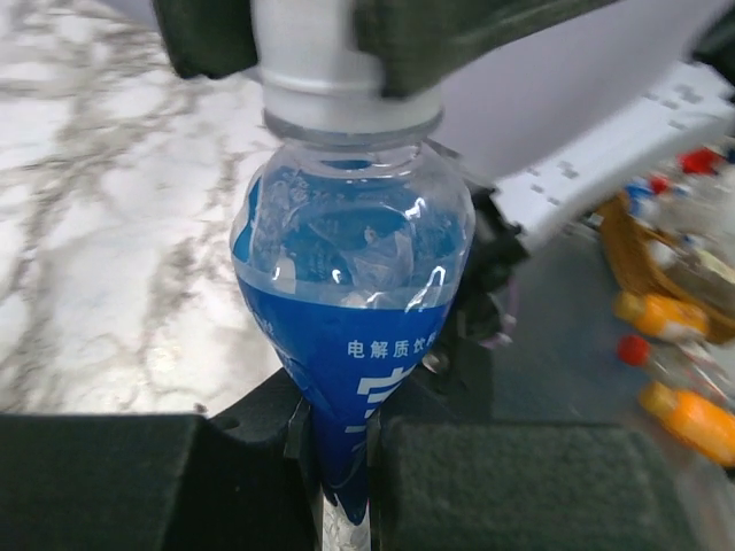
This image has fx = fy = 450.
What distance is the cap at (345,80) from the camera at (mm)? Around 65mm
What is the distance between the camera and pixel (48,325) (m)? Around 0.338m
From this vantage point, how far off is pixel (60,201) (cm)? Around 39.7cm
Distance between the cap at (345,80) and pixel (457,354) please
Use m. Around 0.462m
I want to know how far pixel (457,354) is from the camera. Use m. Around 0.503m
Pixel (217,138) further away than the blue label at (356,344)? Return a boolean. True
